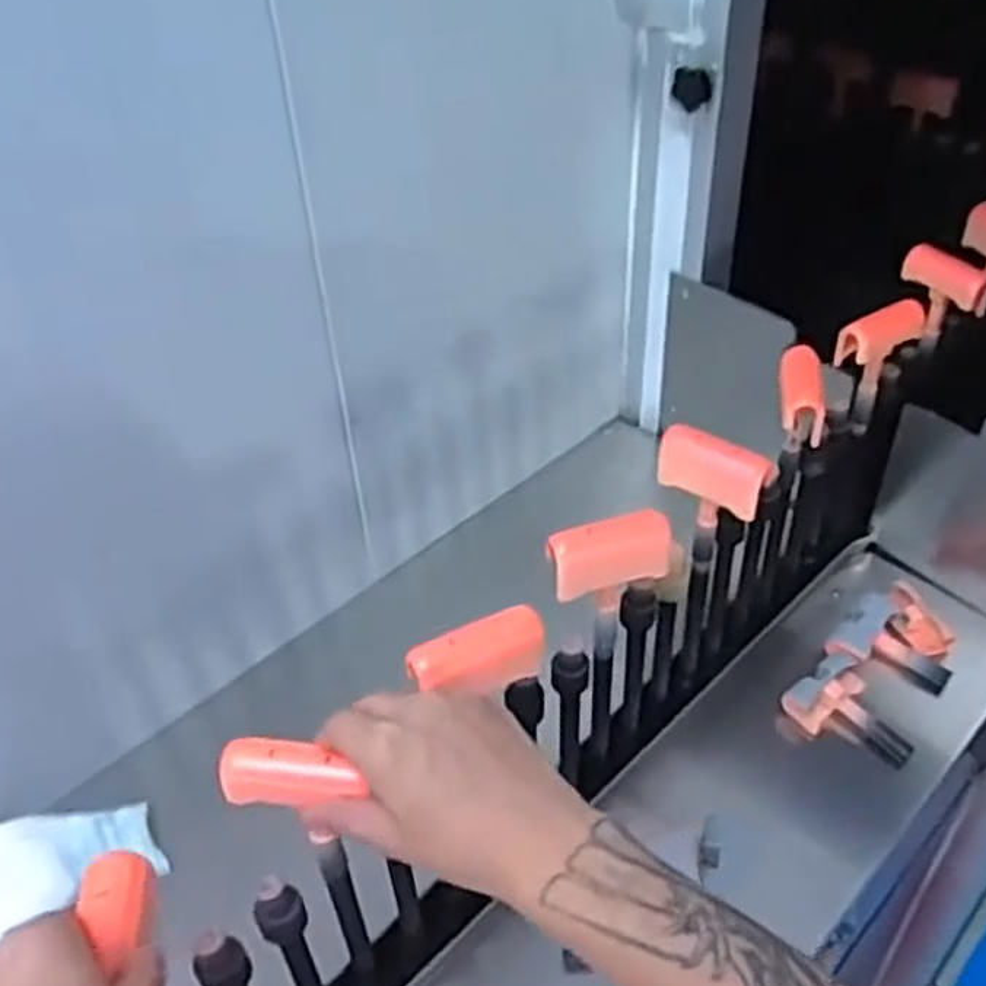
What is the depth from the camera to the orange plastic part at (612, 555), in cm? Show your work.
Edge pixels: (554, 573), (675, 543)
Physical size across the view ≈ 7.8 cm
Size in pixels = √((675 − 554)² + (573 − 543)²) = 125 px
Focal length ≈ 1020 px
Distance from the camera = focal length × physical size / size in pixels = 1020 × 7.8 / 125 = 63.6 cm
